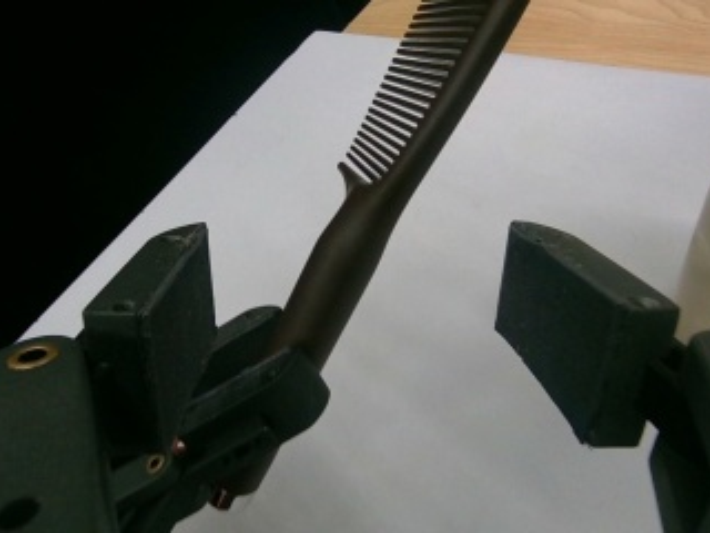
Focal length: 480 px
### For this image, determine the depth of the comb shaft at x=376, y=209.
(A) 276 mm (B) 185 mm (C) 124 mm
(C) 124 mm

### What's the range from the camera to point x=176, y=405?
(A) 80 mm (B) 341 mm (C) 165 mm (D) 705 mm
(A) 80 mm

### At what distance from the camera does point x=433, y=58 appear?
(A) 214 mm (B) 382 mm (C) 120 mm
(C) 120 mm

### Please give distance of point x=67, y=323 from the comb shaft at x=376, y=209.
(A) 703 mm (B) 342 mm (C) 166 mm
(B) 342 mm

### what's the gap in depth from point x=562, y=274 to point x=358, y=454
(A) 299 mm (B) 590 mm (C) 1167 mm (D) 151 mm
(D) 151 mm

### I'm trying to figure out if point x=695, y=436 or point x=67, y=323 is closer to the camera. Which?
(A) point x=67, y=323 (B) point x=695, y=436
(B) point x=695, y=436

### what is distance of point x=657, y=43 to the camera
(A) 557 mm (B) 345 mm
(B) 345 mm

